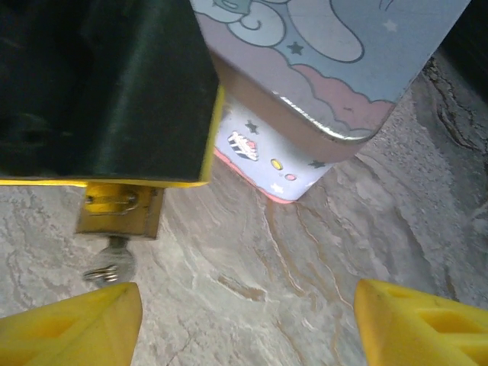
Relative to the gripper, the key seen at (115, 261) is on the left.
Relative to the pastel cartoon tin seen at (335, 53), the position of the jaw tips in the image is lower.
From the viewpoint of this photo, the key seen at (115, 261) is 93 millimeters away.
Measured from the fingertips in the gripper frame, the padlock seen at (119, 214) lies 38 millimeters to the left, 26 millimeters up and 7 millimeters forward.
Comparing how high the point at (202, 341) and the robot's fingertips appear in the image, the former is lower.
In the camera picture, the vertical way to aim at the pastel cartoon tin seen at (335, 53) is up.
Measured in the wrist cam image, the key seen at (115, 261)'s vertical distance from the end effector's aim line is 10 millimeters up.
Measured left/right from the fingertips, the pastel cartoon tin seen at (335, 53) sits 30 millimeters to the right.
